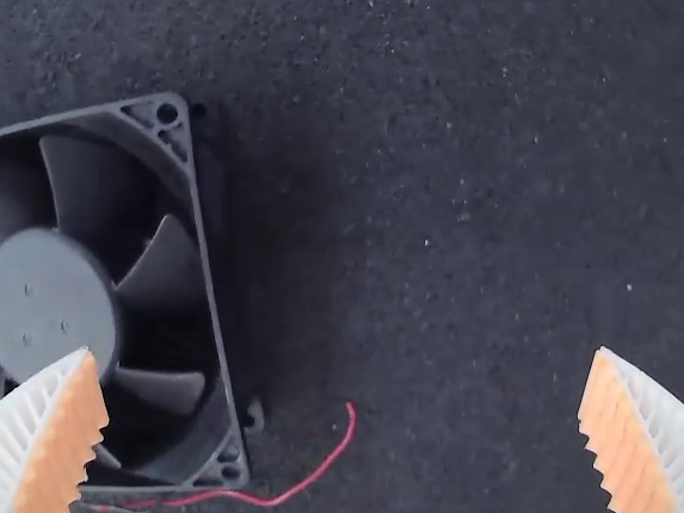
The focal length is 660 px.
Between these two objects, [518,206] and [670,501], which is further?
[518,206]

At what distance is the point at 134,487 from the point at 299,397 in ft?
0.176

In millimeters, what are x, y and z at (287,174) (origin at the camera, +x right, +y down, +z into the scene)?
(-14, -21, 167)

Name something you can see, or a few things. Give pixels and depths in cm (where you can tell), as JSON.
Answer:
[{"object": "thin red wire", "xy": [296, 488]}, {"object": "fan", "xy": [76, 301], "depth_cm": 14.3}]

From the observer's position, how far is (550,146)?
16.4 cm

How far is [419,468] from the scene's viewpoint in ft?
0.602

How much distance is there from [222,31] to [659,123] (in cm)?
12.3

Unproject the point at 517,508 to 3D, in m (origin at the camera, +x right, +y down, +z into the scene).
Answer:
(0.055, 0.079, 0.186)

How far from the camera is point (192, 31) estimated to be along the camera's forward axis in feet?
0.525

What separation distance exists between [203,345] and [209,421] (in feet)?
0.063

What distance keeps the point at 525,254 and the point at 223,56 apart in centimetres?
9.5

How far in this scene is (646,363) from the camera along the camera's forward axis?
6.93 inches

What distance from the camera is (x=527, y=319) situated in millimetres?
174

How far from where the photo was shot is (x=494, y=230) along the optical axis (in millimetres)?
169

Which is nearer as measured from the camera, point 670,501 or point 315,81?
point 670,501

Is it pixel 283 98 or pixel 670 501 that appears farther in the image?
pixel 283 98

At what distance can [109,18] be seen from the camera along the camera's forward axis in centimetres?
15.9

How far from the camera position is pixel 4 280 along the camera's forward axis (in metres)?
0.142
